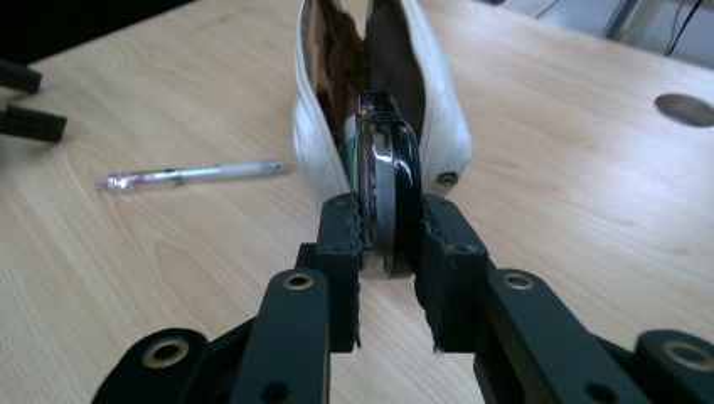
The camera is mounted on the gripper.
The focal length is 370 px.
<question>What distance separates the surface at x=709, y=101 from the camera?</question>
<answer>It's about 33.0 centimetres away.</answer>
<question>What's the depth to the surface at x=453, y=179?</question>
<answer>Approximately 16.8 centimetres.</answer>
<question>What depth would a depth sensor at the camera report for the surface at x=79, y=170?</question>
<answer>Around 29.4 centimetres.</answer>
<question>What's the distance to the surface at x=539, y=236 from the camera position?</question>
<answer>Around 24.3 centimetres.</answer>
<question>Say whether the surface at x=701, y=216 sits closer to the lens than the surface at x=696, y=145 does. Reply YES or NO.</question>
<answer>YES</answer>
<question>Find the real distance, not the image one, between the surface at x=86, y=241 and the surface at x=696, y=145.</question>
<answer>It comes to 46.9 centimetres.</answer>
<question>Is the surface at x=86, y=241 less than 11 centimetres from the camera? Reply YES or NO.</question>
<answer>NO</answer>
